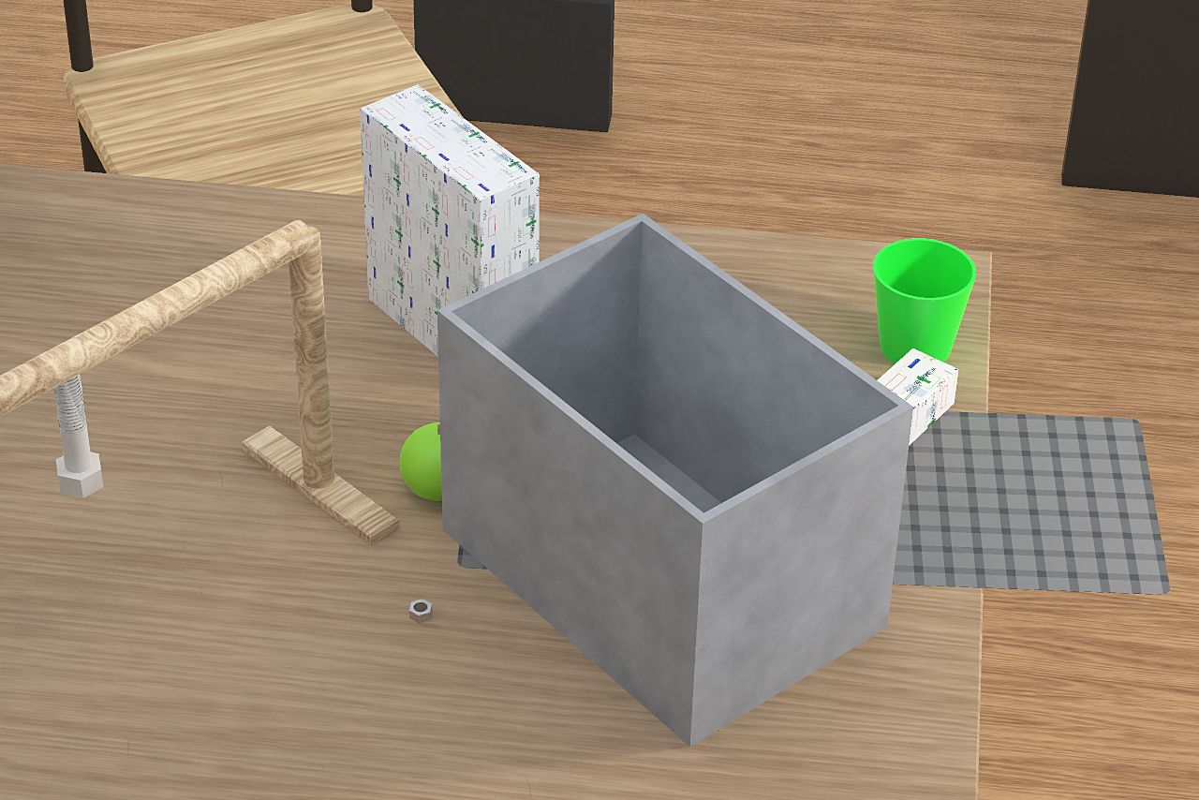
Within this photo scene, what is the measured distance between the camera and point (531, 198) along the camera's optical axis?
2.21 m

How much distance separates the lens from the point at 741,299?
205.3cm

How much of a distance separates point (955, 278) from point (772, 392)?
330mm

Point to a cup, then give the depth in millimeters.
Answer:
[921, 296], 2361 millimeters

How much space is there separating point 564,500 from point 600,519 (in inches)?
1.70

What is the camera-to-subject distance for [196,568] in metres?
2.13

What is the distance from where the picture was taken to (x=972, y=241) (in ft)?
13.17

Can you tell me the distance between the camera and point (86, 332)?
1.93 meters

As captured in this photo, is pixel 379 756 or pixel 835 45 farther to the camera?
pixel 835 45

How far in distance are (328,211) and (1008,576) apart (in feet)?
2.43

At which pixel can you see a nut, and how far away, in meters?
[421,614], 2.080 meters

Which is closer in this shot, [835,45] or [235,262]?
[235,262]

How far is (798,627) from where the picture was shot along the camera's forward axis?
2.00 m

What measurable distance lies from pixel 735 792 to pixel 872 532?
21.6 cm

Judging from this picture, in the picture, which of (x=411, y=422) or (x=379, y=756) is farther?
(x=411, y=422)

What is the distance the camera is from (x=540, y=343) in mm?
2114

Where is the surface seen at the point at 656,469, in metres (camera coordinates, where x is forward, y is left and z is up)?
(2.222, -0.046, -0.057)

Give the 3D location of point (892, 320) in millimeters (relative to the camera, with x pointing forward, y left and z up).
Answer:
(2304, -247, 67)

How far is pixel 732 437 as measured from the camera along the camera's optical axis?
7.024 ft
